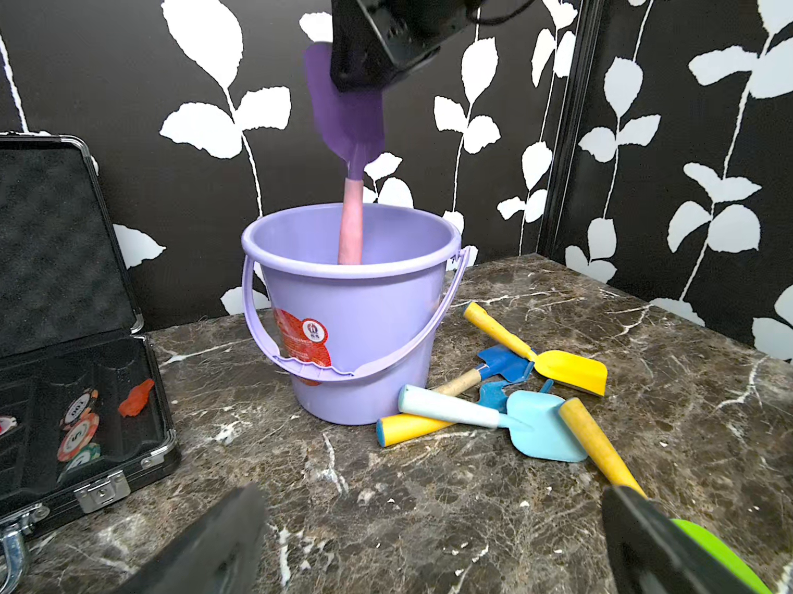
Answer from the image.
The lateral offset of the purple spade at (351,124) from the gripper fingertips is 0.070 m left.
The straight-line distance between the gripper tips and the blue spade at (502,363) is 0.379 m.
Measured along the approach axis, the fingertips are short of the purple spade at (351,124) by 0.281 m.
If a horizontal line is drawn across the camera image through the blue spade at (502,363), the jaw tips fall below it.
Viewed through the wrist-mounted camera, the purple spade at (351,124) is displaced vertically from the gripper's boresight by 0.080 m up.
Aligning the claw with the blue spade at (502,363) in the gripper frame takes 0.094 m right and 0.187 m down.
